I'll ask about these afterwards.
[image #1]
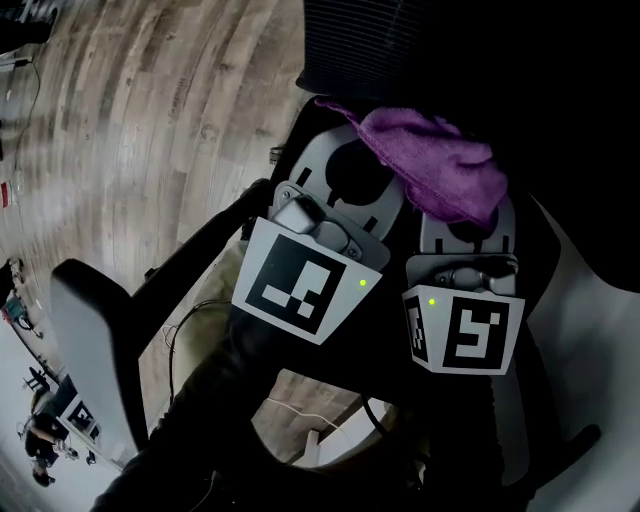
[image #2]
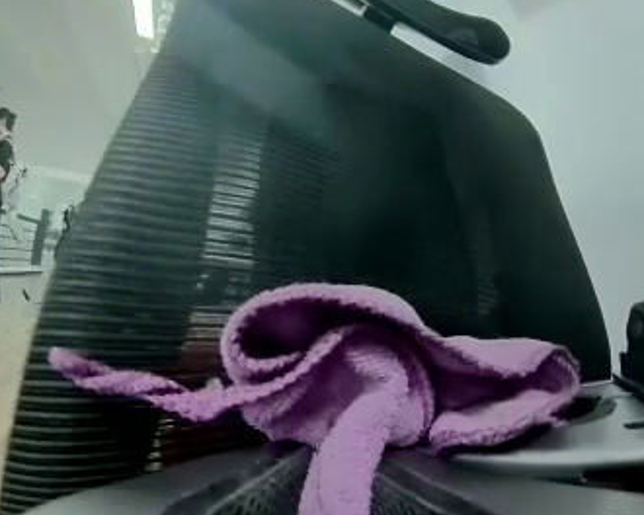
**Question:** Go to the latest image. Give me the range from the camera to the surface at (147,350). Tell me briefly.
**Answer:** Around 0.117m.

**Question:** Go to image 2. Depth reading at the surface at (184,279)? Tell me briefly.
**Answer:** Maybe 0.130m.

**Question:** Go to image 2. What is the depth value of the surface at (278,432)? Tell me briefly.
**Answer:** I'd say 0.093m.

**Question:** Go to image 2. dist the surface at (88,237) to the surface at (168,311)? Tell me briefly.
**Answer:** Just about 0.057m.

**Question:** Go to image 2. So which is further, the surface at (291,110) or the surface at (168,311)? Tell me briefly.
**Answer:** The surface at (291,110) is further.

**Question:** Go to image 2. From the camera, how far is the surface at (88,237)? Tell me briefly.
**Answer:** Estimated at 0.123m.

